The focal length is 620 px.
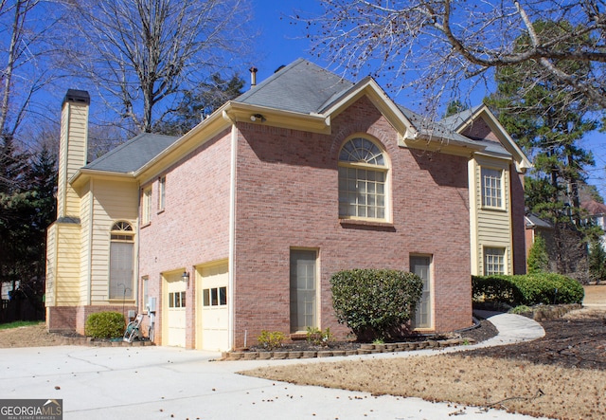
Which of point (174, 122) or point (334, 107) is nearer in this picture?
point (334, 107)

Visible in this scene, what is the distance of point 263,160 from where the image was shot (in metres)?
15.2

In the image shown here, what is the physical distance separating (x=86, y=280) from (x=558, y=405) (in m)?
18.1

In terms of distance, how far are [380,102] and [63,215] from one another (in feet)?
43.5

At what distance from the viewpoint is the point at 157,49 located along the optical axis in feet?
114

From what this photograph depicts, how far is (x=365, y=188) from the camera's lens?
16.9 m

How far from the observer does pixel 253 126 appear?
1517cm

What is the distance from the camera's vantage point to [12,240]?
29062 millimetres

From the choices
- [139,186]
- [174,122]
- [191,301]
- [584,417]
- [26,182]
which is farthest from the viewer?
[174,122]

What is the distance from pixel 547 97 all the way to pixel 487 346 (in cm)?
575

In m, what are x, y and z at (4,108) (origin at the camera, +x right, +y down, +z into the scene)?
(-12.05, -4.09, 25.17)

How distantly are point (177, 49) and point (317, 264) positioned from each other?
23.3 m

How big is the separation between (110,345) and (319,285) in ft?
24.7

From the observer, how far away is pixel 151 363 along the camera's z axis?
1356 centimetres

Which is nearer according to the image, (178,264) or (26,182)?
(178,264)

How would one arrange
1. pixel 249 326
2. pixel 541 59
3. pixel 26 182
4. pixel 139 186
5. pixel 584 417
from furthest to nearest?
pixel 26 182, pixel 139 186, pixel 249 326, pixel 541 59, pixel 584 417

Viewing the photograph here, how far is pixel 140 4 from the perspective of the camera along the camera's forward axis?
33.7 m

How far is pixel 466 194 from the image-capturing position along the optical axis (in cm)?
1841

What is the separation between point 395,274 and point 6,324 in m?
21.0

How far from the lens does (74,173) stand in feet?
78.1

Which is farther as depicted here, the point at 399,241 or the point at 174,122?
the point at 174,122

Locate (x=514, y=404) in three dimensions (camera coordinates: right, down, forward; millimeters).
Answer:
(2588, 2374, 7629)

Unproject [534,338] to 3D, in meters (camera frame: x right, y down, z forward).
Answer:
(5.30, 2.95, 14.28)
